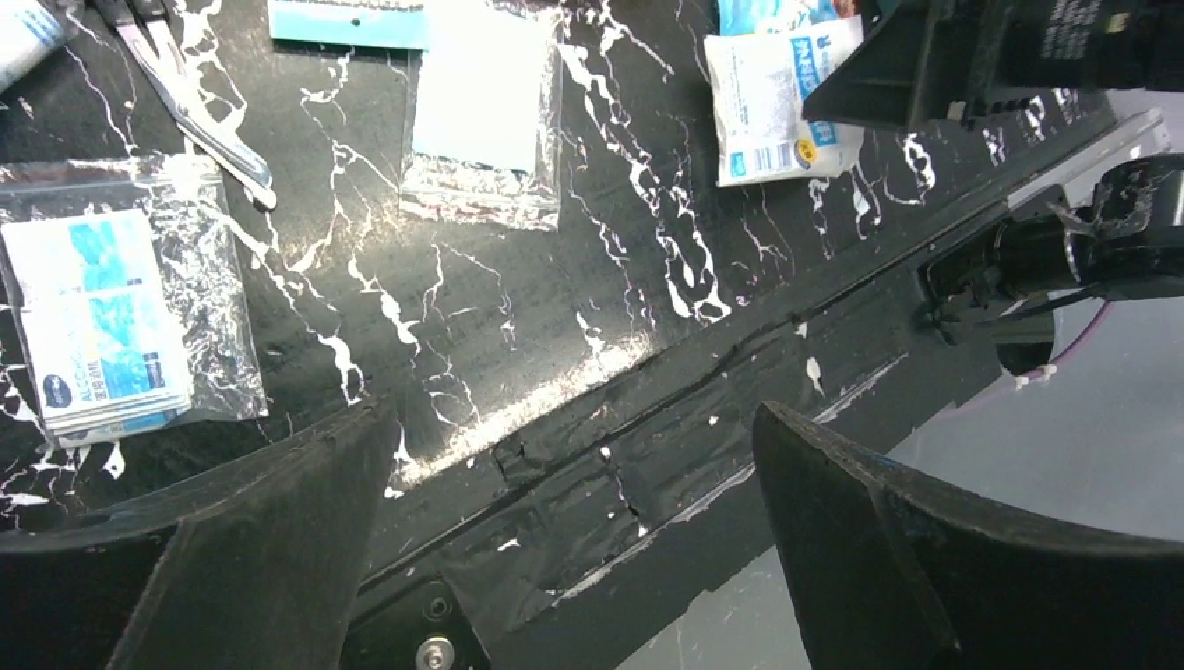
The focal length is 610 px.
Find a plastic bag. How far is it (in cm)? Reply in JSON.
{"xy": [120, 275], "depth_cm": 26.5}
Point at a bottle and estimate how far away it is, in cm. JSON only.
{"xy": [35, 41], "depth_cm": 24.8}
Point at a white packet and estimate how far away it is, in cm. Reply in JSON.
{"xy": [771, 66], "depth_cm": 38.2}
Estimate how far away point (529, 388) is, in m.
0.342
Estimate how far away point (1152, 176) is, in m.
0.384
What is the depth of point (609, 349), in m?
0.362
